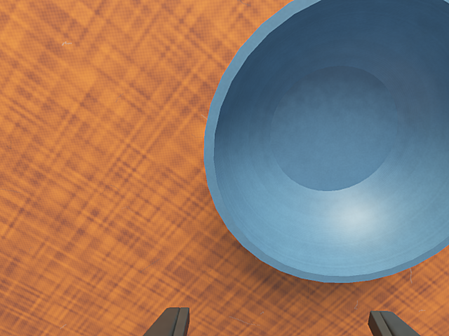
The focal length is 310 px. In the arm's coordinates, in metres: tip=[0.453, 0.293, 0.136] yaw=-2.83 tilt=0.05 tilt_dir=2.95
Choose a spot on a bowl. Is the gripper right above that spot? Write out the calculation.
Bowl: pixel (361, 134)
Where the gripper would land: (263, 228)
Gap right in the image ~ 0.040 m
Gap up in the image ~ 0.031 m
Image right, in the arm's axes = (cos(yaw), sin(yaw)) = (cos(-2.83), sin(-2.83)) = (-0.952, -0.307)
Image up, in the arm's axes = (-sin(yaw), cos(yaw)) = (0.307, -0.952)
Move = gap right * image right + gap up * image up = 0.040 * (-0.952, -0.307) + 0.031 * (0.307, -0.952) = (-0.029, -0.042) m
Target = tip + move = (0.453, 0.293) + (-0.029, -0.042) = (0.424, 0.251) m
Length of the move = sqrt((-0.029)**2 + (-0.042)**2) = 0.051 m
Lined up (within 0.02 m)? 0.051 >= 0.02, so no
